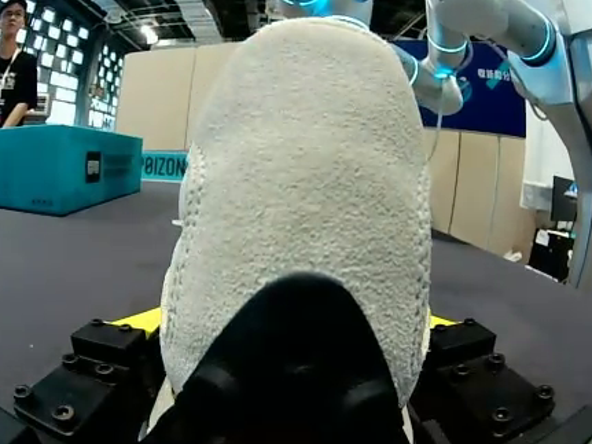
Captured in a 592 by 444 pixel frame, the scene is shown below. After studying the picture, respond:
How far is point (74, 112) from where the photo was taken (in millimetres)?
5255

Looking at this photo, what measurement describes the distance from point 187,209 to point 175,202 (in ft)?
1.80

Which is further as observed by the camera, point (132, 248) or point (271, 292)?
point (132, 248)

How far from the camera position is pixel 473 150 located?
214.2cm

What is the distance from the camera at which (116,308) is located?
15.6 cm

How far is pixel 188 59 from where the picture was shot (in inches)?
85.27

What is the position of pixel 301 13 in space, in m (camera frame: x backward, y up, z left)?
(-0.481, 0.423, -0.015)

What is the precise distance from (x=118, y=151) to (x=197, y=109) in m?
2.00

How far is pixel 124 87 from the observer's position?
7.194ft

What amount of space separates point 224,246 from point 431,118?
1.99 metres

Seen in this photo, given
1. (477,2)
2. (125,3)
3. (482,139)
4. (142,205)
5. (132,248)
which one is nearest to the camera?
(132,248)

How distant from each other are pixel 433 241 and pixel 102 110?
26.224 ft

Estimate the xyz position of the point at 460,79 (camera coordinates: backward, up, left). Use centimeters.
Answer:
(-153.2, 91.8, -111.2)

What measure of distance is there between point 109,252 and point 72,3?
7.71 m

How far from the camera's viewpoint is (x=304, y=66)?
0.191ft

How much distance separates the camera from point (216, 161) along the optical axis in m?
0.06

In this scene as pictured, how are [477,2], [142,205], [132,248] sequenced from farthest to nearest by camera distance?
1. [142,205]
2. [477,2]
3. [132,248]

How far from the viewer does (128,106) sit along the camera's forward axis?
2238 mm

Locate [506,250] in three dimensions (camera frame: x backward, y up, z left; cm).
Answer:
(-231.2, -33.2, -206.9)

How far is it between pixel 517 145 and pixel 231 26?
6.90 m

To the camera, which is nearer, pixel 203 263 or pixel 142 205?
pixel 203 263

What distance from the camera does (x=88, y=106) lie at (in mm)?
5550

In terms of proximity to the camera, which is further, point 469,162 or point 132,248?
point 469,162
